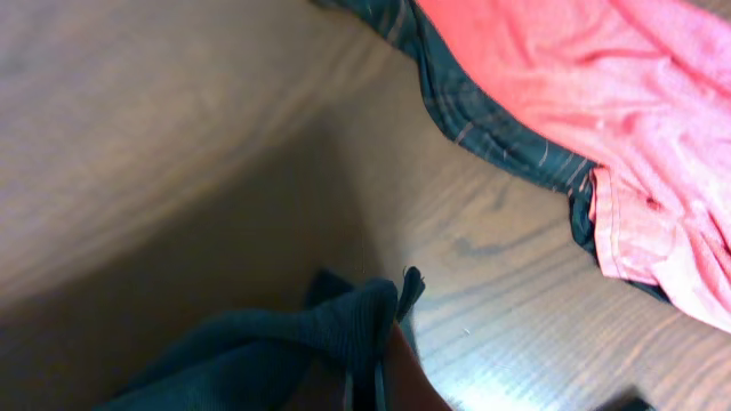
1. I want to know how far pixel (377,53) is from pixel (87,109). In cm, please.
31.6 cm
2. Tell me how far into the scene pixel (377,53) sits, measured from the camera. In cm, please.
37.4 cm
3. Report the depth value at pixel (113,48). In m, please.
0.397 m
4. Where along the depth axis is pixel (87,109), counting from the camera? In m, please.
0.395 m
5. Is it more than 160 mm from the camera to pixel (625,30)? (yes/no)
yes
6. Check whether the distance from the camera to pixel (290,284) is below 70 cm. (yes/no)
yes
